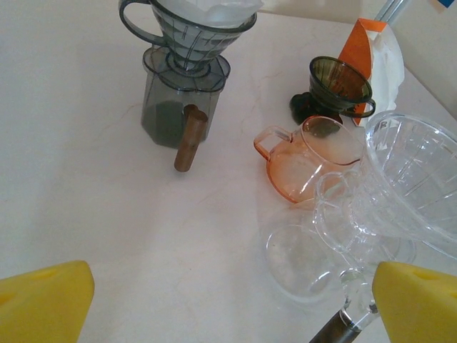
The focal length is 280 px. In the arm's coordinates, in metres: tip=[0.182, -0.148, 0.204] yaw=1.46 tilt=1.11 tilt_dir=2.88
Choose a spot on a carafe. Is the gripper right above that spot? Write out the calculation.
Carafe: at (168, 115)
Spot straight below the gripper: (167, 338)
Error right in the picture ≈ -0.034 m
Error up in the picture ≈ 0.213 m
Picture right, in the arm's axes = (cos(yaw), sin(yaw)) = (cos(1.46), sin(1.46)) = (0.111, 0.994)
Picture up, in the arm's axes = (-sin(yaw), cos(yaw)) = (-0.994, 0.111)
Move = error right × picture right + error up × picture up = -0.034 × (0.111, 0.994) + 0.213 × (-0.994, 0.111) = (-0.215, -0.010) m
Target = tip + move = (0.182, -0.148) + (-0.215, -0.010) = (-0.033, -0.158) m
Distance to move = √((-0.215)² + (-0.010)²) = 0.215 m
Lined up (within 0.02 m)? 0.215 ≥ 0.02, so no
